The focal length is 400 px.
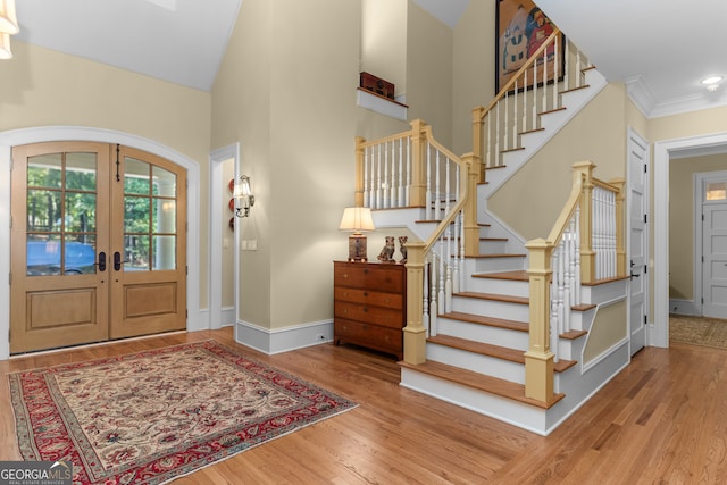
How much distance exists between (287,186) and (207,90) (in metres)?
2.12

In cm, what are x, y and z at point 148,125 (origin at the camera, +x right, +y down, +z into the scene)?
(-265, -144, 490)

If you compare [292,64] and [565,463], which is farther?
[292,64]

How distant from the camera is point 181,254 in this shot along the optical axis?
17.1ft

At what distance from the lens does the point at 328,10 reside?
482 cm

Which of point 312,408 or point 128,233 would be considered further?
point 128,233

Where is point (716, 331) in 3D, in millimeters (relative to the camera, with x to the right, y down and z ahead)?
(4843, 1217, 5465)

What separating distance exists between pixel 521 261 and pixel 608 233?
3.43ft

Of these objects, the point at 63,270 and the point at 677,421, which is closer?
the point at 677,421

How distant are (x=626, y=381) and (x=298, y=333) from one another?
3.22 m

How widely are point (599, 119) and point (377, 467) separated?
4072mm

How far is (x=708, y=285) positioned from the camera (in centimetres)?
654

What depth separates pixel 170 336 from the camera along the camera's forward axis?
499 cm

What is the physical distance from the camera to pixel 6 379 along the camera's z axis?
11.3 ft

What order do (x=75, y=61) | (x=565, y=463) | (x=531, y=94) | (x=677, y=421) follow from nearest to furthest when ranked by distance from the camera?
1. (x=565, y=463)
2. (x=677, y=421)
3. (x=75, y=61)
4. (x=531, y=94)

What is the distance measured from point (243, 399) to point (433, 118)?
4900 mm

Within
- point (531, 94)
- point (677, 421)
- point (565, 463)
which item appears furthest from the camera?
point (531, 94)

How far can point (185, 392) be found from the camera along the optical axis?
3176 millimetres

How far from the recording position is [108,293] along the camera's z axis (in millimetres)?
4645

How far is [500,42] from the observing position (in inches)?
238

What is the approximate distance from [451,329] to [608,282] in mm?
1452

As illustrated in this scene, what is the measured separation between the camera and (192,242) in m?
5.28

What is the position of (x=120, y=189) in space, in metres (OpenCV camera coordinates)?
(-2.89, -0.64, 4.73)
